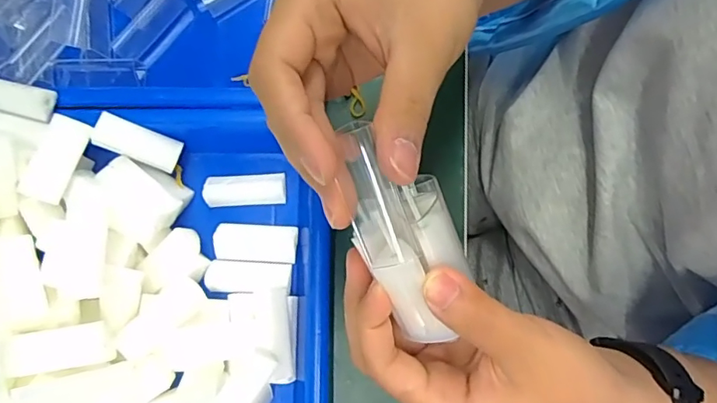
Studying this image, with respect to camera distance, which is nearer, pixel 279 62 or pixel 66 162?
pixel 279 62

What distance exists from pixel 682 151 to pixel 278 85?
0.676 ft

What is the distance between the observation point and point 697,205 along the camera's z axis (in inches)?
9.83

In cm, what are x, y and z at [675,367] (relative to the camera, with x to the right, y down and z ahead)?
(14.9, 7.8, 23.9)

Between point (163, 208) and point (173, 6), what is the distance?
0.139 m

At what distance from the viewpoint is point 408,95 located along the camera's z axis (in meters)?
0.176

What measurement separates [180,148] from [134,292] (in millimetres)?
87

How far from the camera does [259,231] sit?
11.62 inches

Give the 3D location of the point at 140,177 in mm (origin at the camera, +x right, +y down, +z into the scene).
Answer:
(-123, -13, 285)

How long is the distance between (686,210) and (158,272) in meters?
0.278

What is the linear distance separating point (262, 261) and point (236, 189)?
0.044 metres

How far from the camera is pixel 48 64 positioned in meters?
0.311

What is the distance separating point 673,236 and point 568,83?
0.495ft

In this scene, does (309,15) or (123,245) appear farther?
(123,245)

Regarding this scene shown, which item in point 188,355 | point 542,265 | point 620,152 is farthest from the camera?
point 542,265

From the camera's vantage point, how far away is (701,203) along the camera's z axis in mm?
247

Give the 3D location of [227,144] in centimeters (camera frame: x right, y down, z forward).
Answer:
(-8.0, -3.5, 30.8)

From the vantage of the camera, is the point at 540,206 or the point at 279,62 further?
the point at 540,206

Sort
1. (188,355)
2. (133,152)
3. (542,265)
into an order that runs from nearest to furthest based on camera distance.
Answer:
(188,355)
(133,152)
(542,265)

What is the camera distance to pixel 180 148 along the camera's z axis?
295 mm

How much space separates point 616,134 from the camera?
317mm

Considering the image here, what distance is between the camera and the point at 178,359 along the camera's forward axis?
25.3 centimetres

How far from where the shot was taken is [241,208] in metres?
0.300
